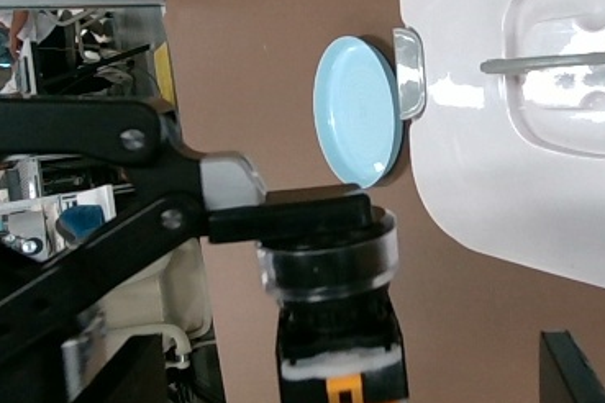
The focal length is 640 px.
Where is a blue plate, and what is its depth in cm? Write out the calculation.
Position in the image: (354, 87)
Opposite edges: (344, 36), (368, 185)
Size in the image = √((368 − 344)² + (185 − 36)²) = 151 px
Real size ≈ 17.9 cm
Distance from the camera = focal length × real size ÷ size in the image = 640 × 17.9 ÷ 151 = 75.9 cm
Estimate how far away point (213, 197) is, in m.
0.18
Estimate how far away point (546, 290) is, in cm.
55.0
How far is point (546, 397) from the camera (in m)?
0.14
